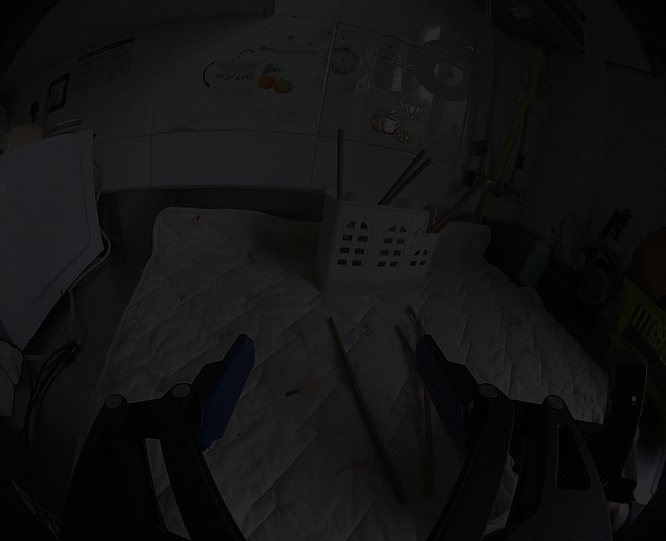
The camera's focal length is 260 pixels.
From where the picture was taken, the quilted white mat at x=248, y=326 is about 30 centimeters away.
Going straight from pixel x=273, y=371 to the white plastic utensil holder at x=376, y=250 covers 22 centimeters.
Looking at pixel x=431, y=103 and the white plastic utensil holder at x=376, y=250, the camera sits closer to the white plastic utensil holder at x=376, y=250.
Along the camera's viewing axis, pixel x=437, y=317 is 37 centimeters out.
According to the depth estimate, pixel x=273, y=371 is 25 centimeters from the camera.
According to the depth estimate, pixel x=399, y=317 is 36 centimeters from the camera.
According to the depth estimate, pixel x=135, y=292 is 30 centimeters from the camera.
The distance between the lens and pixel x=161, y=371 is 21 centimeters.
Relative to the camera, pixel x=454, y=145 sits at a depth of 50 centimeters.
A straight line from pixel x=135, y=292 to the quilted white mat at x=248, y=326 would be 20 centimeters long.
